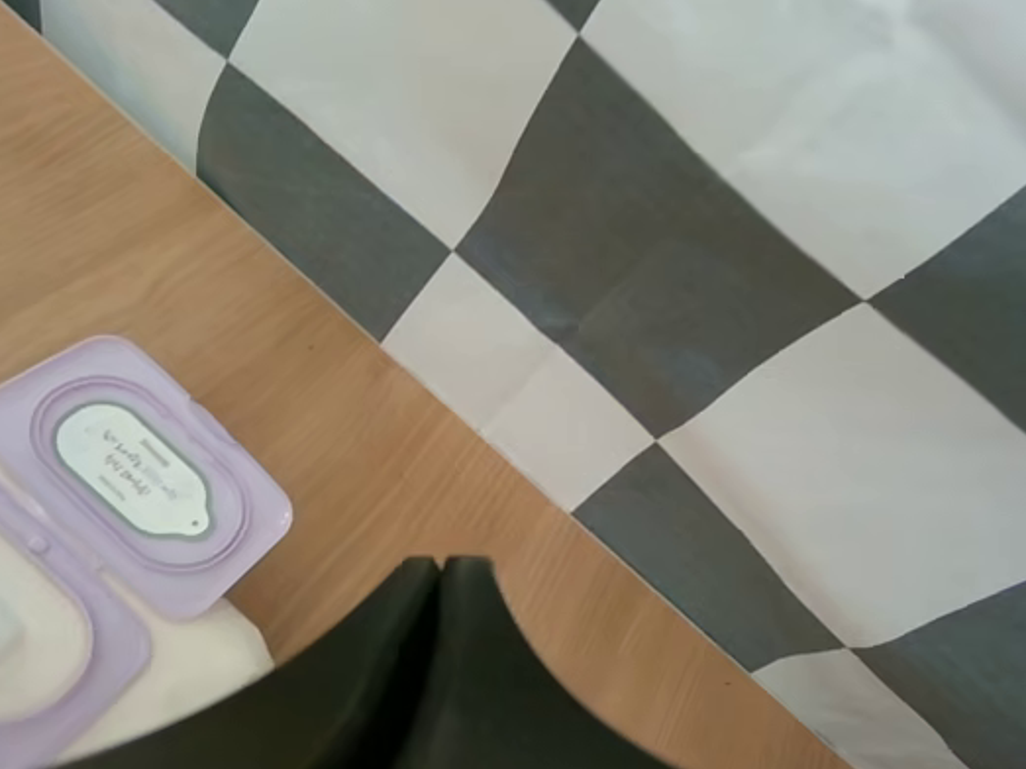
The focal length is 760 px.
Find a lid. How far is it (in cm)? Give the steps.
Location: (136, 471)
Endpoints: (33, 369), (240, 575)
Size in pixels = √((240 - 33)² + (575 - 369)²) = 292 px
Real size ≈ 10.8 cm
Depth = focal length × real size / size in pixels = 760 × 10.8 / 292 = 28.1 cm
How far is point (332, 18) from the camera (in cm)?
36.8
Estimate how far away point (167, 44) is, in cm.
40.9
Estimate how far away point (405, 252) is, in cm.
42.4
